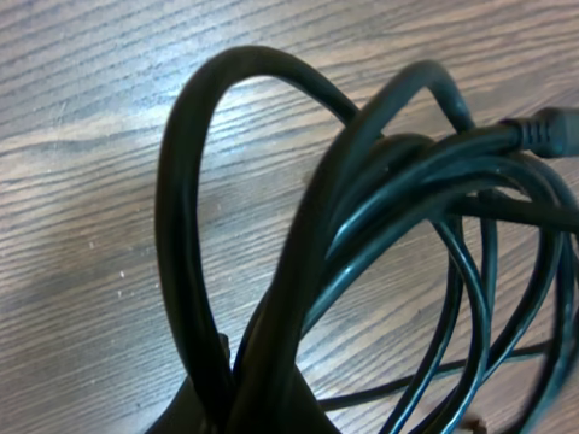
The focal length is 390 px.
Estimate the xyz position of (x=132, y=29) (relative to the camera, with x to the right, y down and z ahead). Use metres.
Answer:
(-0.082, -0.098, 0.197)

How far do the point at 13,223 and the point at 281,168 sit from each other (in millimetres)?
146

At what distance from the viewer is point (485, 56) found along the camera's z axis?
0.883 ft

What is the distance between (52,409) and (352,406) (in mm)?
182

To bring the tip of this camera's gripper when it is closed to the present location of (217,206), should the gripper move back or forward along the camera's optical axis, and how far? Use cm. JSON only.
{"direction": "forward", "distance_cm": 12.6}

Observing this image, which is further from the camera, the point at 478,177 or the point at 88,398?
the point at 88,398

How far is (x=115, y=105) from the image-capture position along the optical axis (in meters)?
0.20

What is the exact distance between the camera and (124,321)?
0.687ft

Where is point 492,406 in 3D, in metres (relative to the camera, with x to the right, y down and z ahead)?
(0.149, 0.140, 0.300)

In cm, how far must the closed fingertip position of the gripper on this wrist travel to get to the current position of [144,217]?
13.7

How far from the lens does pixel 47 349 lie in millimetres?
197

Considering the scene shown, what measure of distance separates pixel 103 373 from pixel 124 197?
0.10 metres

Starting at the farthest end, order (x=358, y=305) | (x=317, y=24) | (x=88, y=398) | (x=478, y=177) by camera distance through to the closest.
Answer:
(x=358, y=305) → (x=317, y=24) → (x=88, y=398) → (x=478, y=177)

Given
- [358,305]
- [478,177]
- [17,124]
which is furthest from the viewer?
[358,305]

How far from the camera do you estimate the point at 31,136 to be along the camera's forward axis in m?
0.19

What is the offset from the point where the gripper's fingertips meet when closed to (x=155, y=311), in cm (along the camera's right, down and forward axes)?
(-6.6, 1.9, 12.0)

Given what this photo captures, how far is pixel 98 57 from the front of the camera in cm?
19.3

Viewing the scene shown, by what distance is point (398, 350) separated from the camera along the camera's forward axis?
26.9cm

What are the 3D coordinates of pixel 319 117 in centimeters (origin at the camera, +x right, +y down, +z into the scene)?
(1.7, -5.9, 23.5)

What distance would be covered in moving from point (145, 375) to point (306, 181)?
0.15m

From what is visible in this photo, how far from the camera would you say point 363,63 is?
0.792ft

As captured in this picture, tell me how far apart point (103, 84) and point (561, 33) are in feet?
1.00

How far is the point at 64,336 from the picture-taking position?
20.0cm

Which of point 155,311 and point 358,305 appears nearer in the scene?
point 155,311

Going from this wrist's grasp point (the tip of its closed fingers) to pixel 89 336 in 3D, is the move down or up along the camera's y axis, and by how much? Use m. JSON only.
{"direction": "down", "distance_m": 0.032}

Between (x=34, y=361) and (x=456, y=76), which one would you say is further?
(x=456, y=76)

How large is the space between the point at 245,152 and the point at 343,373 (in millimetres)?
154
